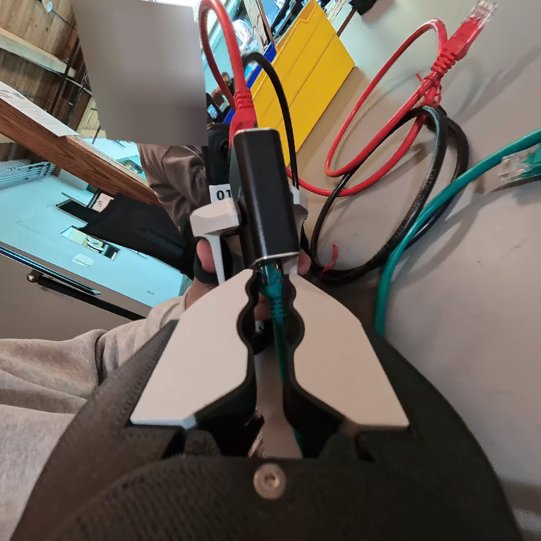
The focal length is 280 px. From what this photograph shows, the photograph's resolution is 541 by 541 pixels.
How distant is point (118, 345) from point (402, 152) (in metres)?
0.379

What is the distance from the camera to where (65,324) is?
391.8cm

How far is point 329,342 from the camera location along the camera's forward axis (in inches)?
3.39

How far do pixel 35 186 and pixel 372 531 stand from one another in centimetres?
649.3

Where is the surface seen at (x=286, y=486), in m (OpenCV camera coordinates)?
(0.003, 0.040, 0.047)

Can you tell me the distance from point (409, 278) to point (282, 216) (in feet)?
0.294

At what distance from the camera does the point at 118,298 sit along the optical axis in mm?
3994

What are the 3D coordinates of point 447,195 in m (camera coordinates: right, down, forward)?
(0.098, -0.040, 0.156)

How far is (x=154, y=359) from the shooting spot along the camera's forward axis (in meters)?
0.078

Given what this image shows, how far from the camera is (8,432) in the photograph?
0.739 feet

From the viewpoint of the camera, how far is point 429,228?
0.164 metres

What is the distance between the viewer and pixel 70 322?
3.930 metres

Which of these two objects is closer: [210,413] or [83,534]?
[83,534]

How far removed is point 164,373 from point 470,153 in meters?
0.205

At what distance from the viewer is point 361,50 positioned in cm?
46.5

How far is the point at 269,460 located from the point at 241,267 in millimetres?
154

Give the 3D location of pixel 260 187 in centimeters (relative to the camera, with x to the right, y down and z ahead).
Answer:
(-0.4, -3.5, 12.2)

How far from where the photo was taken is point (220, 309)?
10.1cm

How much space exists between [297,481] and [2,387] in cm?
35.7
